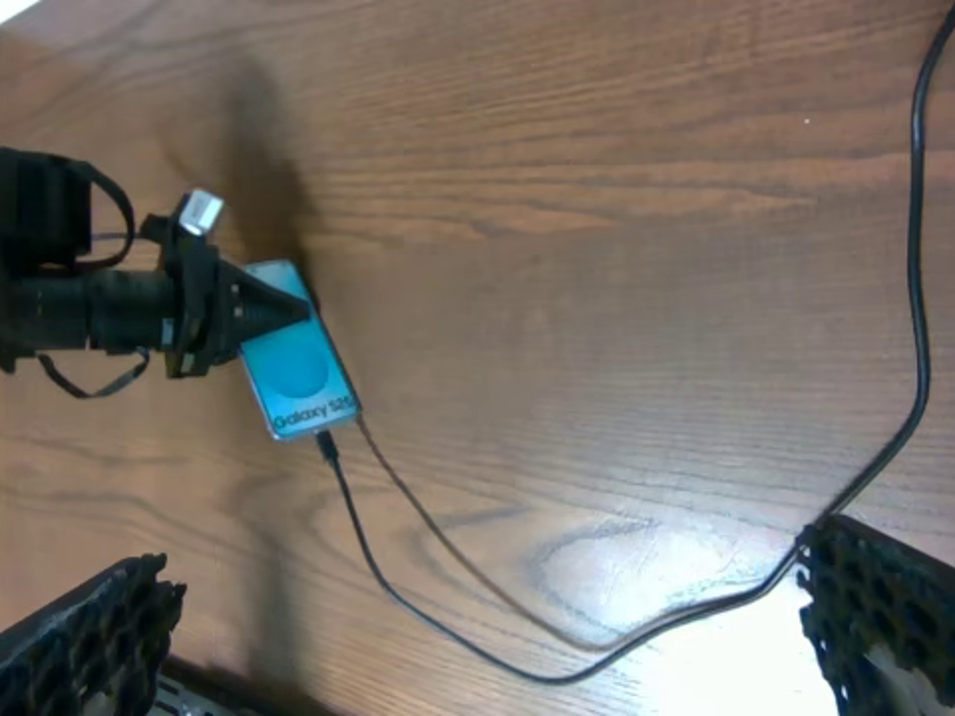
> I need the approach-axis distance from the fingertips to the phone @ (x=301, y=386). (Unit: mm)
362 mm
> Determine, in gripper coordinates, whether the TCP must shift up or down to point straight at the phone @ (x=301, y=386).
down
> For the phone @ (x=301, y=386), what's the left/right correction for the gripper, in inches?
4.9 in left
